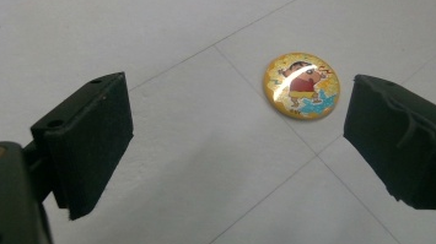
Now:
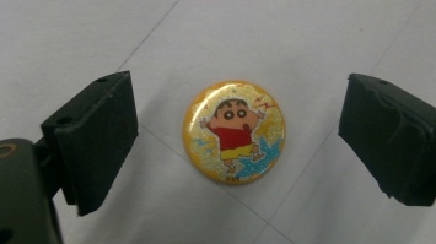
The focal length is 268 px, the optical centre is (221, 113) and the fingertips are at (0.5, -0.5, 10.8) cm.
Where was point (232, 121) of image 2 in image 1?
[302, 74]
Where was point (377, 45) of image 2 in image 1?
[416, 61]
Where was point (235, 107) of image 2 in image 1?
[305, 67]
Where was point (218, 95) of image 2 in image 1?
[293, 57]
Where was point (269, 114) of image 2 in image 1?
[329, 77]
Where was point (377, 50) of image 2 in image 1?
[416, 64]
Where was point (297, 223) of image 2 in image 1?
[342, 163]
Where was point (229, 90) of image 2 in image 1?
[301, 56]
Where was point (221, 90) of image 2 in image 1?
[296, 55]
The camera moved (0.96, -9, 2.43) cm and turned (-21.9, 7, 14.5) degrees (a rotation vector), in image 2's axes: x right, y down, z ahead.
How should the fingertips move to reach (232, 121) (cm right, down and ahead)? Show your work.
Same point in image 1: (302, 74)
Lens distortion: small
With the camera's turn undone = (302, 74) rotated by (21.9, -7, -14.5) degrees = (249, -58)
Parallax in y = -58 - 121 = -179 px
Pixels from centre = -58 - 113 = -171 px
Depth = (focal length × move down - pixels from centre × move ahead) / parallax = (268 × (-9) - (-171) × 2.43) / (-179) = (-2412 - (-415.53)) / (-179) = -1996.47 / (-179) = 11.2 cm
Right of the camera = (x - centre x) × depth / focal length = (232 - 221) × 11.2 / 268 = 0.5 cm
Down from the camera = (y - centre y) × depth / focal length = (121 - 113) × 11.2 / 268 = 0.3 cm
From the fingertips = (right, down, depth) - fingertips = (0.5, 0.3, 11.2) - (0.5, -0.5, 10.8) = (0.0, 0.8, 0.4) cm
Between the fingers? yes
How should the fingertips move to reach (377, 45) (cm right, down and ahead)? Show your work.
Same point in image 1: (416, 61)
Lens distortion: small
With the camera's turn undone = (416, 61) rotated by (21.9, -7, -14.5) degrees = (368, -102)
Parallax in y = -102 - 45 = -147 px
Pixels from centre = -102 - 113 = -215 px
Depth = (focal length × move down - pixels from centre × move ahead) / parallax = (268 × (-9) - (-215) × 2.43) / (-147) = (-2412 - (-522.45)) / (-147) = -1889.55 / (-147) = 12.9 cm
Right of the camera = (x - centre x) × depth / focal length = (377 - 221) × 12.9 / 268 = 7.5 cm
Down from the camera = (y - centre y) × depth / focal length = (45 - 113) × 12.9 / 268 = -3.3 cm
From the fingertips = (right, down, depth) - fingertips = (7.5, -3.3, 12.9) - (0.5, -0.5, 10.8) = (7.0, -2.8, 2.1) cm
Between the fingers? no
